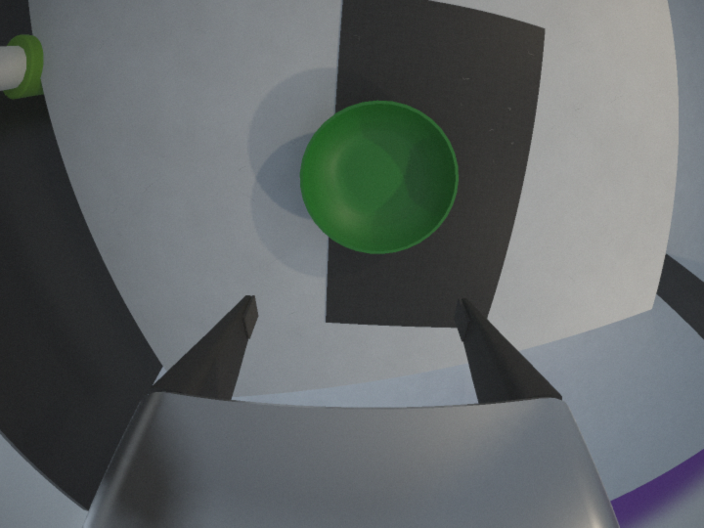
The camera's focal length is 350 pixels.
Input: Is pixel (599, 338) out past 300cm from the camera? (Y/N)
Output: N
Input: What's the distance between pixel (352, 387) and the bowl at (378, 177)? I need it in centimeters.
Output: 140.2
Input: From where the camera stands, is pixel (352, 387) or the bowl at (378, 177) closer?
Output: bowl at (378, 177)
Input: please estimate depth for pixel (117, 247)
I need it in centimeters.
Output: 39.9
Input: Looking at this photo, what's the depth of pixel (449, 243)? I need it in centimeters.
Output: 39.6
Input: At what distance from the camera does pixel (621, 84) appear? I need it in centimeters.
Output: 29.6
